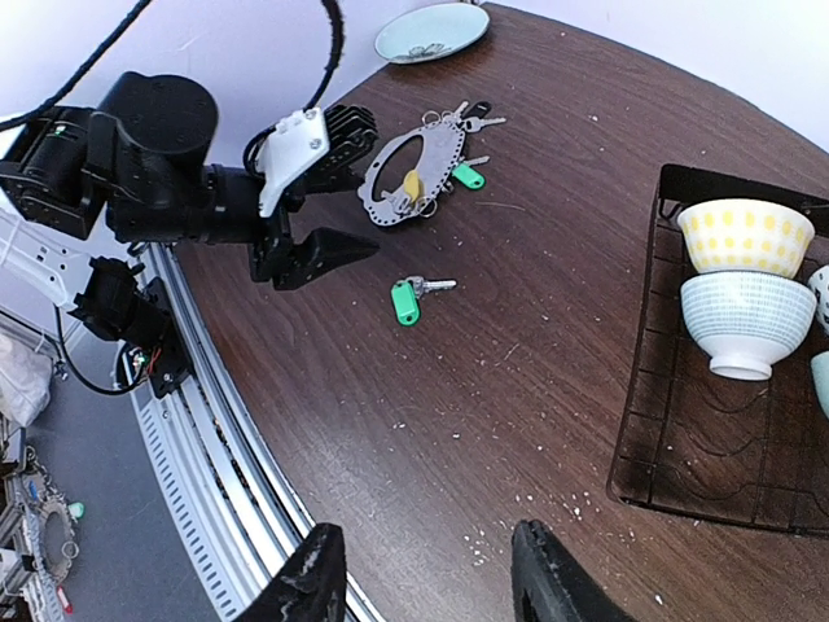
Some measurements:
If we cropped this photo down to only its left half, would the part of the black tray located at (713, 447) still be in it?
no
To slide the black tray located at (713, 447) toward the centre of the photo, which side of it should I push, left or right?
right
